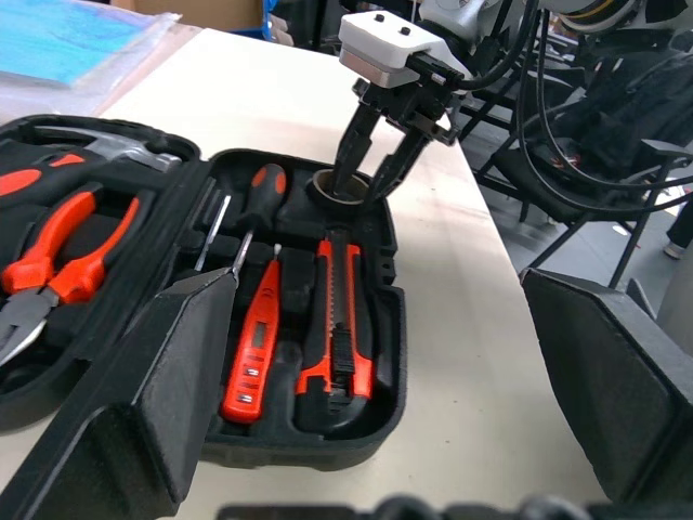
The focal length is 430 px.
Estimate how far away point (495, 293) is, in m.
0.316
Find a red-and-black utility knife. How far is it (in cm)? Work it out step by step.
Pixel: (336, 379)
Endpoints: (308, 328), (373, 338)
Size in the image = sqrt((373 - 308)**2 + (338 - 328)**2) = 66 px
Physical size ~ 3.4 cm
Depth = focal length * physical size / size in the image = 430 * 3.4 / 66 = 22.2 cm
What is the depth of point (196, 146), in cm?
33.3
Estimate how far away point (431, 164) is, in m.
0.467
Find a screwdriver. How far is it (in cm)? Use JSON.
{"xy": [267, 184], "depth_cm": 31.4}
